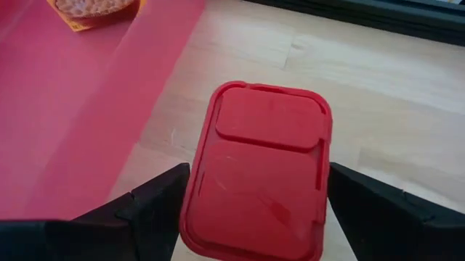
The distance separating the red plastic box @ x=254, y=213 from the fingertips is 3 centimetres.
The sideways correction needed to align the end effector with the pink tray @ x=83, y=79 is 14 centimetres to the left.
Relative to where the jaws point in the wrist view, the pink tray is 3 centimetres up.
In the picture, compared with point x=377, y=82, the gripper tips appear lower.
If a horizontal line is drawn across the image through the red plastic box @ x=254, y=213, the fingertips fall above it.
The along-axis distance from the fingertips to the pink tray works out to 11 centimetres.
